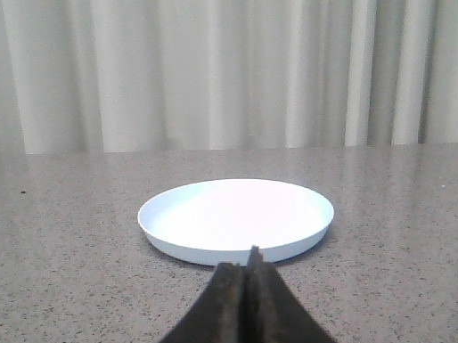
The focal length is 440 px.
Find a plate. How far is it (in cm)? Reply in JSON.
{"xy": [235, 219], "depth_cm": 44.4}
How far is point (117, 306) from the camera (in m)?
0.299
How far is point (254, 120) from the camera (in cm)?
75.2
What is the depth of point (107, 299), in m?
0.308
